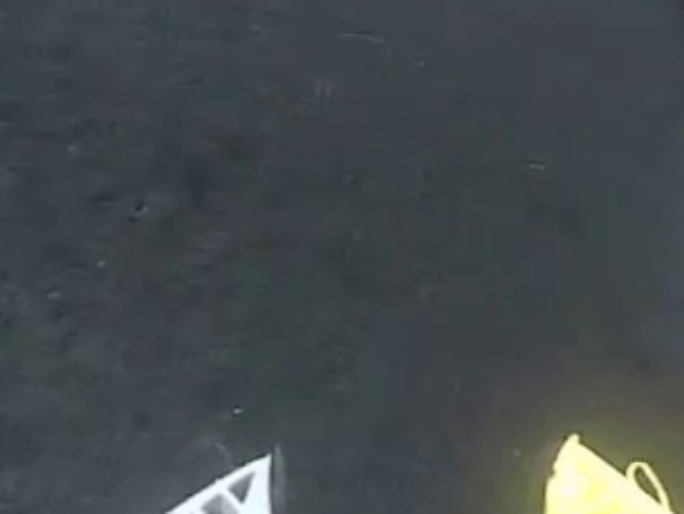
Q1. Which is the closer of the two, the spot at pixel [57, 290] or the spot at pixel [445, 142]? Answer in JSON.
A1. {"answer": "spot at pixel [57, 290]"}

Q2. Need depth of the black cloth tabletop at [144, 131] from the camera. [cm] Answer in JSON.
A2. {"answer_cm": 24.5}

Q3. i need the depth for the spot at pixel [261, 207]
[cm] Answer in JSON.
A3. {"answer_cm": 23.8}

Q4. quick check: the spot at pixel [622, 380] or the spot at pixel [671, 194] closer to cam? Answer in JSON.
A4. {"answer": "spot at pixel [622, 380]"}

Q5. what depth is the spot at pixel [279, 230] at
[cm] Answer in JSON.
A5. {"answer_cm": 23.5}

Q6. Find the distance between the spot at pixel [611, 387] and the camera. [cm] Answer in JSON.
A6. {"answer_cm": 22.7}

